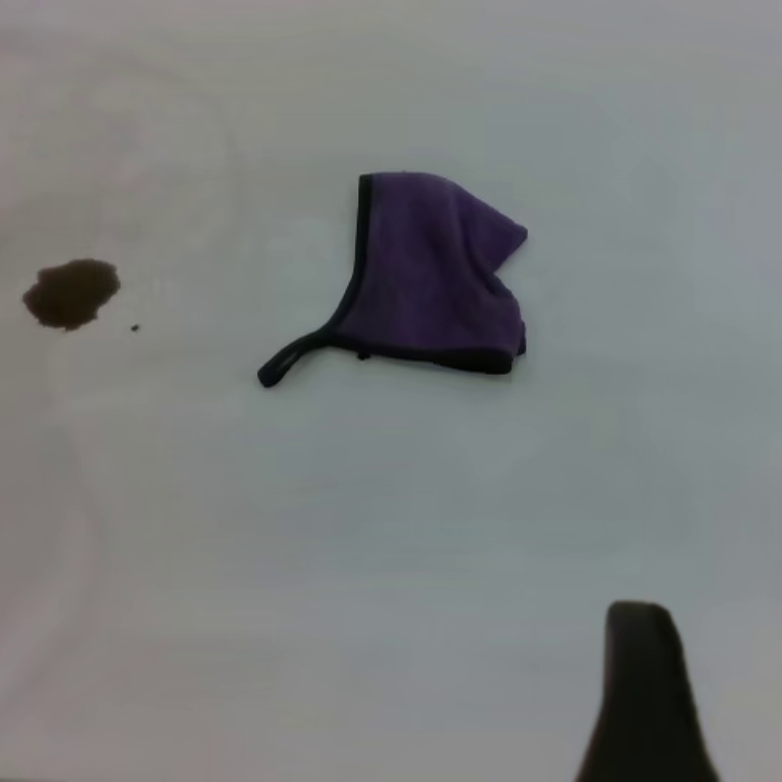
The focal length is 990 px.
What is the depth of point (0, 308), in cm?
57.8
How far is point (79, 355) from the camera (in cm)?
56.1
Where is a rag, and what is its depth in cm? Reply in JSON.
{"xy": [434, 277], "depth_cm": 58.2}
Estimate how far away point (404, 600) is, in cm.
48.6
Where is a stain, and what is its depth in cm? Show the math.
Pixel: (72, 294)
Edges: (27, 308), (119, 281)
Size in the image = sqrt((119 - 27)^2 + (308 - 281)^2) = 96 px
Physical size ≈ 5.3 cm
Distance from the camera = focal length * physical size / size in the image = 990 * 5.3 / 96 = 54.7 cm
